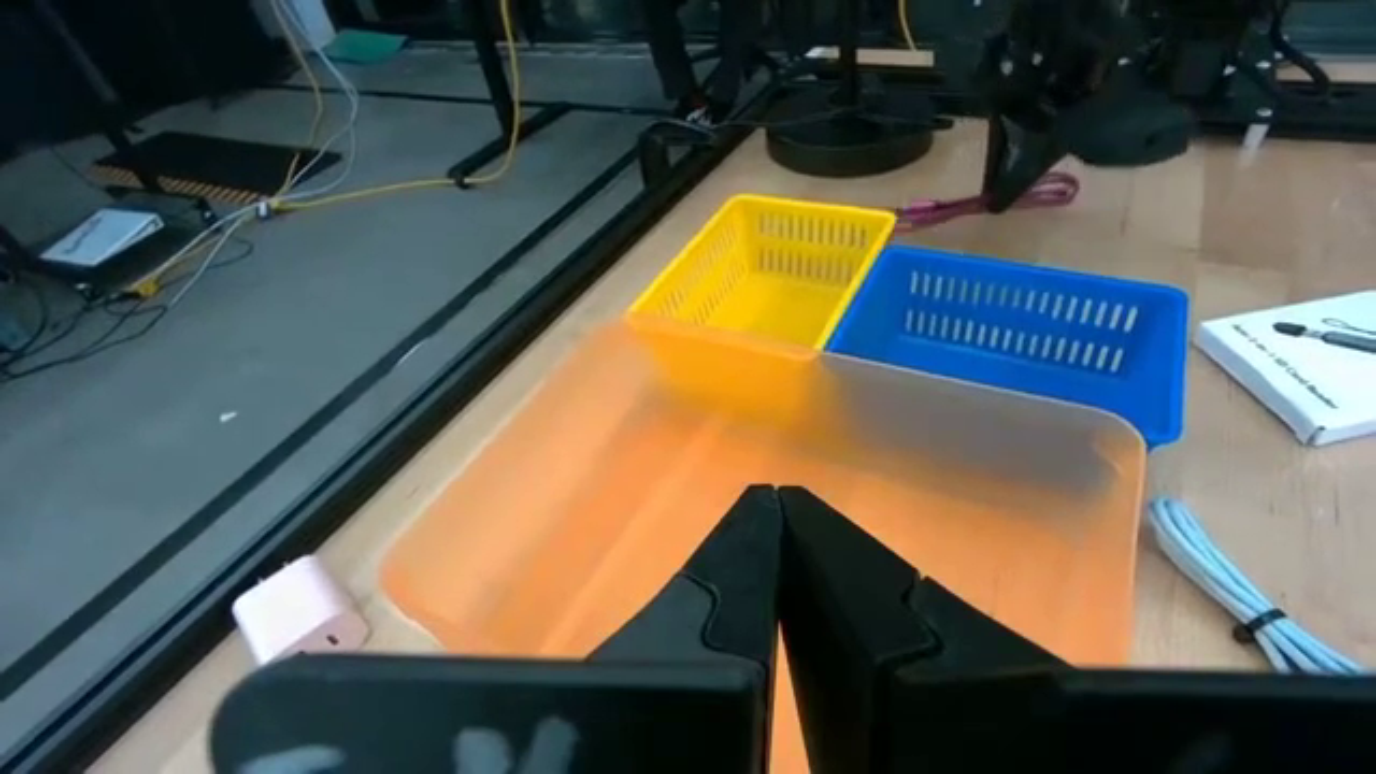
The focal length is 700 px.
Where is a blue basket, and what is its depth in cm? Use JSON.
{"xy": [1028, 330], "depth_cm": 38.9}
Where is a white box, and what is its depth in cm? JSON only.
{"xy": [1306, 373], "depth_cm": 34.7}
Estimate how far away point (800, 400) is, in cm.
35.7
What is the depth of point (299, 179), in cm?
319.6
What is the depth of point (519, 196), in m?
2.76
